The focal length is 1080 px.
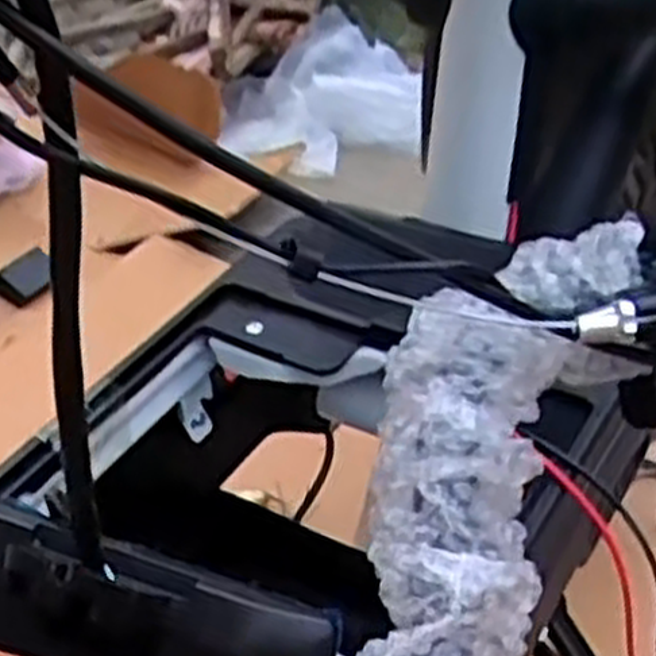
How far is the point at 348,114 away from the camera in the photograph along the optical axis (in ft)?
5.46

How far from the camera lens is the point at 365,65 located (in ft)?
5.83

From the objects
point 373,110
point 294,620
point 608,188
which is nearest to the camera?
point 294,620

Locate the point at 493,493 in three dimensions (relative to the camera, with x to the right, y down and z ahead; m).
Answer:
(0.052, 0.052, 0.340)

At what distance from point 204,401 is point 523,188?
0.25 metres

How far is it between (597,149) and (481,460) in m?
0.52

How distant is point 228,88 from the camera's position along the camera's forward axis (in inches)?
66.05

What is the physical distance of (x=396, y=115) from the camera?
167.3 cm

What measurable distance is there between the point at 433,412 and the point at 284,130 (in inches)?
54.70

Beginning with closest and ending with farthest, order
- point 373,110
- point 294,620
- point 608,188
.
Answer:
1. point 294,620
2. point 608,188
3. point 373,110

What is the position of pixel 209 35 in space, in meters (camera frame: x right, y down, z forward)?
(-0.180, -0.437, 1.681)

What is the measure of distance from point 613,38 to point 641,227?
285mm

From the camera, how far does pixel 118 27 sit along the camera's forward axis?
1849 mm

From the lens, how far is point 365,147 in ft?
5.53

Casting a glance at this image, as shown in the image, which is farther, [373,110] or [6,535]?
[373,110]

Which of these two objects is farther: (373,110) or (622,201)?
(373,110)

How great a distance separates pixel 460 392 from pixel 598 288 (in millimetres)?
67

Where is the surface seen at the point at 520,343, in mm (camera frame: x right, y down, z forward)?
(62, 6, 355)

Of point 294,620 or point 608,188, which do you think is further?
point 608,188

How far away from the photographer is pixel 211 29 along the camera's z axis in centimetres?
167.8

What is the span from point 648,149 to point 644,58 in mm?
174

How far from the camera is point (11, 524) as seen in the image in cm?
37.5

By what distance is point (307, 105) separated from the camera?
67.30 inches
